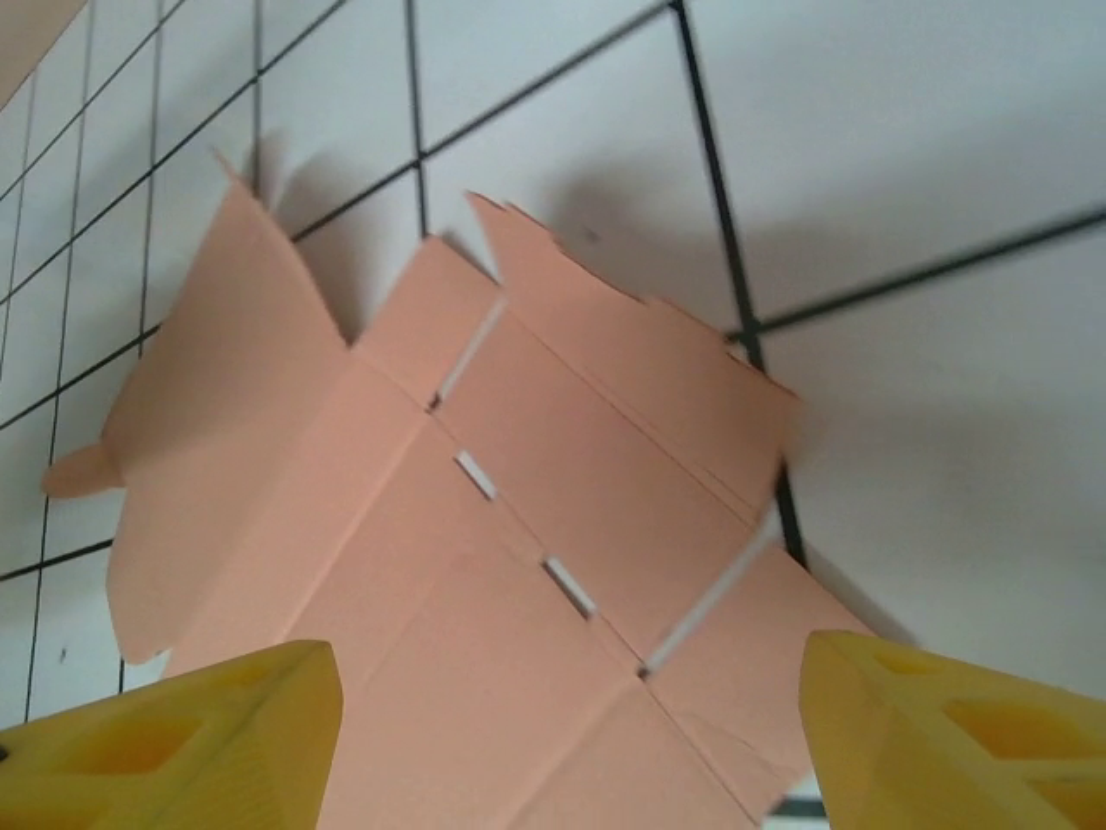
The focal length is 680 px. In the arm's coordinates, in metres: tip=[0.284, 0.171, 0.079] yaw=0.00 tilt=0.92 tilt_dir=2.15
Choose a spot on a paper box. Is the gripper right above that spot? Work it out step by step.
Paper box: at (489, 497)
Spot straight below the gripper: (747, 648)
Offset right in the picture ≈ -0.071 m
Offset up in the picture ≈ 0.040 m
Picture right, in the arm's axes = (cos(yaw), sin(yaw)) = (cos(0.00), sin(0.00)) = (1.000, 0.000)
Picture up, in the arm's axes = (-sin(yaw), cos(yaw)) = (0.000, 1.000)
Move = offset right × picture right + offset up × picture up = -0.071 × (1.000, 0.000) + 0.040 × (0.000, 1.000) = (-0.071, 0.040) m
Goal = tip + move = (0.284, 0.171) + (-0.071, 0.040) = (0.213, 0.211) m
Distance to move = √((-0.071)² + 0.040²) = 0.081 m
Lined up (within 0.02 m)? 0.081 ≥ 0.02, so no
